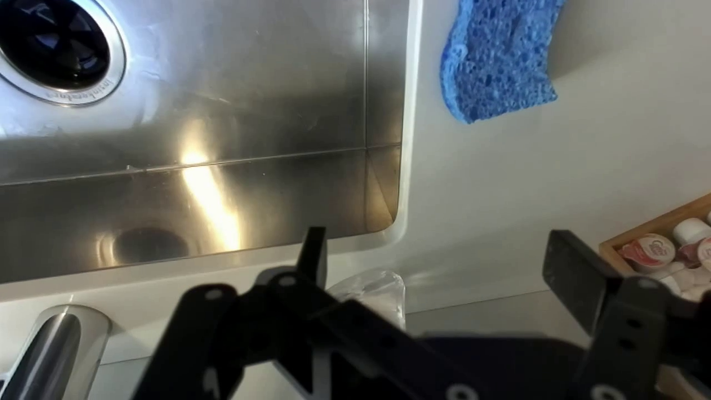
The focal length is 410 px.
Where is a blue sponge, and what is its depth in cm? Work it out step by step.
Location: (495, 56)
Edges: (441, 61), (546, 61)
Apparent size = 546 - 441 = 105 px
True size ≈ 6.2 cm
Distance = focal length × true size / apparent size = 410 × 6.2 / 105 = 24.2 cm
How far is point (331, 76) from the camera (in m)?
0.421
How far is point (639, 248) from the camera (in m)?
0.394
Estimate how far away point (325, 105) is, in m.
0.440
